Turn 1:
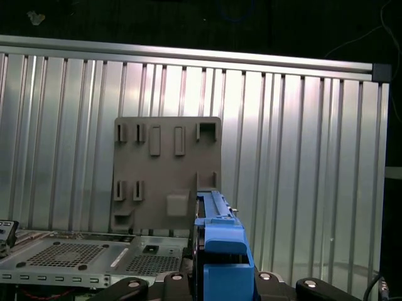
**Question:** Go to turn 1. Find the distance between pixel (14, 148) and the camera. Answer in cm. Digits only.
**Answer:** 48.4

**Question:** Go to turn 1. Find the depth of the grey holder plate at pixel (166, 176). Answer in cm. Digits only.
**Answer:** 47.8

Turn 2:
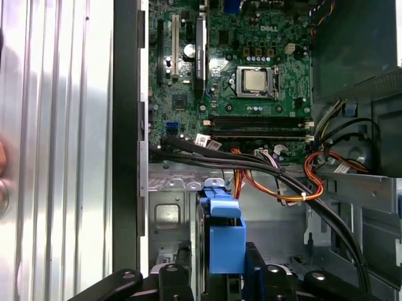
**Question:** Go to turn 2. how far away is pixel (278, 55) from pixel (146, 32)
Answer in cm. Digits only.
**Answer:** 23.5

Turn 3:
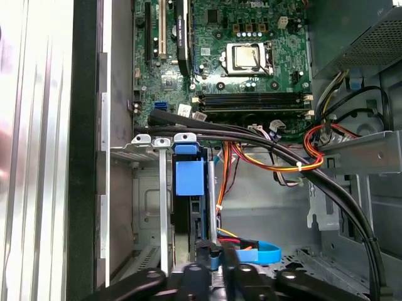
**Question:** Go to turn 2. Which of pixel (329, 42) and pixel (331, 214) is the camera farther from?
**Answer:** pixel (329, 42)

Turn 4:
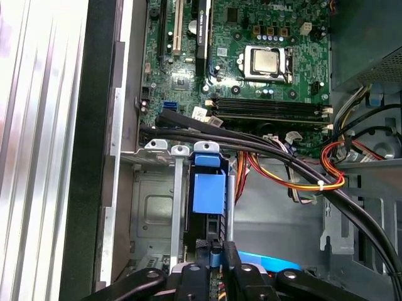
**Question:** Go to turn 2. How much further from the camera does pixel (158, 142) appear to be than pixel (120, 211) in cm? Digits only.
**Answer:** 15.8

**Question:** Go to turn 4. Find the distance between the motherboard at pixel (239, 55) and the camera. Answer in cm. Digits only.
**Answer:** 32.6

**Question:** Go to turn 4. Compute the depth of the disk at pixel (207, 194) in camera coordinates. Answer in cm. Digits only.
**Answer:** 16.5

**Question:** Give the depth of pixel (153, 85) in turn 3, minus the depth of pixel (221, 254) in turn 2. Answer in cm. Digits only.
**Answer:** 20.6

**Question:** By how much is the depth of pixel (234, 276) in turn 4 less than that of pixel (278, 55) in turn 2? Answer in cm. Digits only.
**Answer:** 26.5

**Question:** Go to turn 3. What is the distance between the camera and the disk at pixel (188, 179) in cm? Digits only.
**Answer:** 18.9

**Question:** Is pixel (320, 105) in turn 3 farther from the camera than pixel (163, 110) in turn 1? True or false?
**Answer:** false

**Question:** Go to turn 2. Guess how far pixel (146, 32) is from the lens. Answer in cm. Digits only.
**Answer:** 20.4

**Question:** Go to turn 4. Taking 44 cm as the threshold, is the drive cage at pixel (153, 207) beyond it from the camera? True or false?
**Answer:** false

